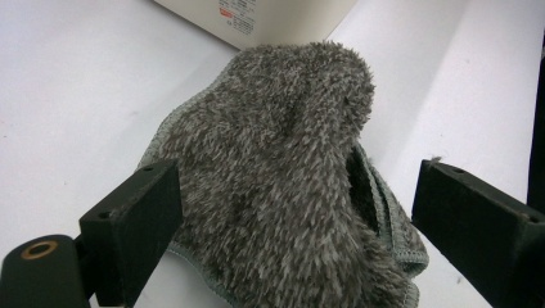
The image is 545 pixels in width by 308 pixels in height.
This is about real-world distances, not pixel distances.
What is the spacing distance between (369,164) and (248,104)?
0.247 feet

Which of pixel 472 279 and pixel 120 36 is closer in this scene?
pixel 472 279

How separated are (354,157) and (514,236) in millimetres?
99

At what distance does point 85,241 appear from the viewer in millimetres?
61

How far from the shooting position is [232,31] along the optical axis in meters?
0.197

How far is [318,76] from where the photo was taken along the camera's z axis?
13.3 centimetres

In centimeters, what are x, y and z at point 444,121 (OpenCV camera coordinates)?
(13.2, -2.5, 21.3)

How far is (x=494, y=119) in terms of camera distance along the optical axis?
221 millimetres

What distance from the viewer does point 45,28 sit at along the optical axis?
206 millimetres

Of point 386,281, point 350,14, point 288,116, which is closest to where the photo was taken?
point 386,281

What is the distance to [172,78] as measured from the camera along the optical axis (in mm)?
200

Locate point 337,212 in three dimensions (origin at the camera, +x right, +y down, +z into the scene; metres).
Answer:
(0.023, 0.020, 0.098)

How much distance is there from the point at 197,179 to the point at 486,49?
287 mm

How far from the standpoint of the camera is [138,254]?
6.8 centimetres

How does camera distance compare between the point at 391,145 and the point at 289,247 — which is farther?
the point at 391,145

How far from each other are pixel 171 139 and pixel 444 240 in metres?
0.124

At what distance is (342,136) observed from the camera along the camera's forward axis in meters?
0.139

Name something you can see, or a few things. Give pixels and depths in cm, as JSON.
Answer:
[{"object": "grey fluffy cloth", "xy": [283, 179], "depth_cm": 10.9}]
